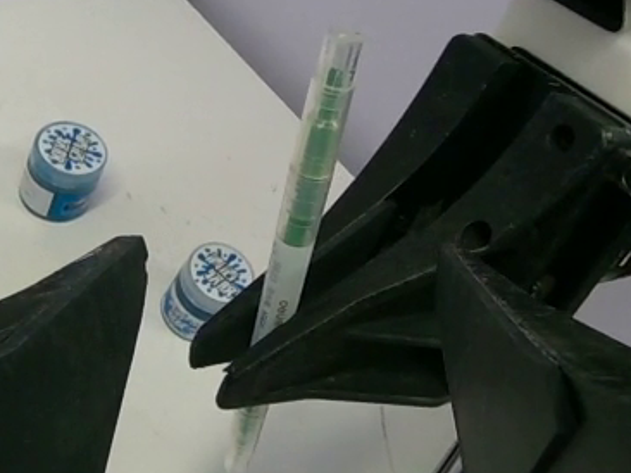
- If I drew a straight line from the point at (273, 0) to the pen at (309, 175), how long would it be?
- 79.8 centimetres
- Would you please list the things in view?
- A clear and green pen, two small round jars with blue and white lids, black gripper fingers and a white table are in view.
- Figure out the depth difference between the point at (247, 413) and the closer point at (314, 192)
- 5.2 centimetres
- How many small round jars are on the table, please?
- Two
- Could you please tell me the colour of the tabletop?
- White
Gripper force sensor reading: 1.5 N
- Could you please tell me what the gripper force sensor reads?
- 1.5 N
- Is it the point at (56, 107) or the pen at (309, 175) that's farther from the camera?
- the point at (56, 107)
